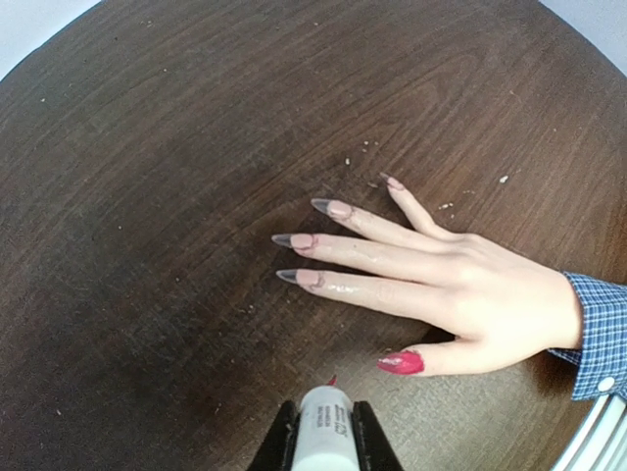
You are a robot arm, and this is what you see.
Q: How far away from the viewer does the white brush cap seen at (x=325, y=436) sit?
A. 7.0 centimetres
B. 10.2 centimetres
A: A
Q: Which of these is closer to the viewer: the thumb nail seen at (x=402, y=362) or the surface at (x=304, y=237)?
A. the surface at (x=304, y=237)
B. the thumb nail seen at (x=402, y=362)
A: B
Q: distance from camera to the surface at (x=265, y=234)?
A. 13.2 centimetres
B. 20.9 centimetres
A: B
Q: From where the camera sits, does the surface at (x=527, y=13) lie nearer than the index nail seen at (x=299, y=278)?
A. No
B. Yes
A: A
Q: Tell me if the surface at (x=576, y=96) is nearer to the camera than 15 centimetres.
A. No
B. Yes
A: A
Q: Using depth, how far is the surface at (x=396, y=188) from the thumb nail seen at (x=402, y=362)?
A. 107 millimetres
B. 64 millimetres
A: A
